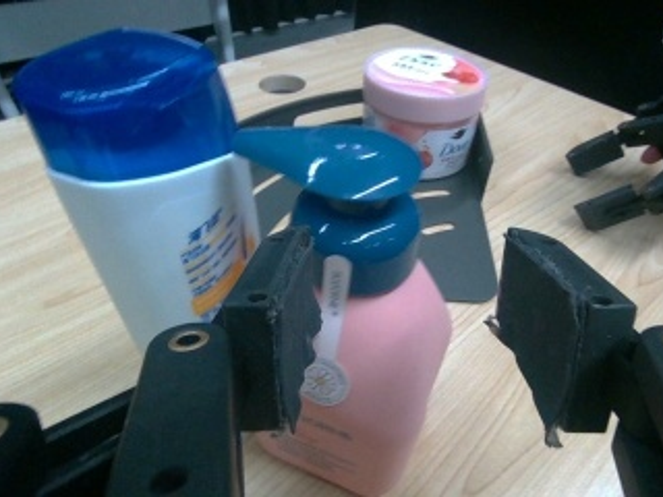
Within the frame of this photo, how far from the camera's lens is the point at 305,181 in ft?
0.357

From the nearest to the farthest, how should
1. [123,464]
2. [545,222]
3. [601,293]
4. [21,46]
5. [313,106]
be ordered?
[123,464] < [601,293] < [545,222] < [313,106] < [21,46]

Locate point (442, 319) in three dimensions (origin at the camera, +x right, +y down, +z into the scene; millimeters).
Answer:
(38, 24, 151)

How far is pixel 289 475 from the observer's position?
198 millimetres

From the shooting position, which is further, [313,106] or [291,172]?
[313,106]

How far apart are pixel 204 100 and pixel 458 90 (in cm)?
25.2

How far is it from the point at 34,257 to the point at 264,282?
28.0 cm

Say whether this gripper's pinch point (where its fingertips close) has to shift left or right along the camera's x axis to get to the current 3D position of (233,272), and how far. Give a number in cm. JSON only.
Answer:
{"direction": "left", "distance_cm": 4.8}

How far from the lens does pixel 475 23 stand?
102.2 centimetres

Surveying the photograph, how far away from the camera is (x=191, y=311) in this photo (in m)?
0.137

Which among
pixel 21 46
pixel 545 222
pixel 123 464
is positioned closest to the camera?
pixel 123 464

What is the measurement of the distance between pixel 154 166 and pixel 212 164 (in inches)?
0.65

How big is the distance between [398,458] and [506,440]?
0.259ft

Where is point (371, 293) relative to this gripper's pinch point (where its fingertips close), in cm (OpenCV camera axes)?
(-0.7, 0.5, 1.3)

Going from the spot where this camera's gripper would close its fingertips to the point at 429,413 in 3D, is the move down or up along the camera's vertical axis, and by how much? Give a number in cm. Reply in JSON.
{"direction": "down", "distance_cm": 7.3}

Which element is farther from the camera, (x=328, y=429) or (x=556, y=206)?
(x=556, y=206)

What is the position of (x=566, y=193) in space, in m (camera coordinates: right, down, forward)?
(0.190, -0.044, 0.349)

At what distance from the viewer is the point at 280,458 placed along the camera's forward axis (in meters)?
0.193

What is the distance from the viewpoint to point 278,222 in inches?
12.63

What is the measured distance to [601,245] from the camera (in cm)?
30.4

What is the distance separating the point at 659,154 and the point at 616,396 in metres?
0.349

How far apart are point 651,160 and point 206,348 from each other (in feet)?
1.270

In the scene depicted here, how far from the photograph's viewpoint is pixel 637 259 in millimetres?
293

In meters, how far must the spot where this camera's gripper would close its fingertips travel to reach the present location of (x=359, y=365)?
0.034

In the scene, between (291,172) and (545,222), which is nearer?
(291,172)

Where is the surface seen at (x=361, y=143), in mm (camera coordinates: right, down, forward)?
(8, -27, 114)

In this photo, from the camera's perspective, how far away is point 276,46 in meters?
2.178
